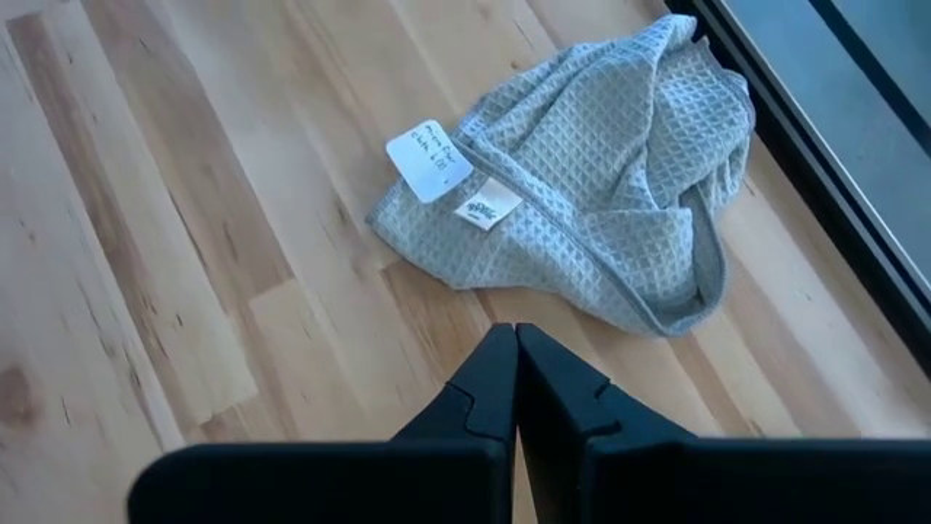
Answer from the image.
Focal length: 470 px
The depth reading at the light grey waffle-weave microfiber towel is 29 cm.
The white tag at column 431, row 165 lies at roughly 28 cm from the camera.
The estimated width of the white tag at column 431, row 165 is 3 cm.
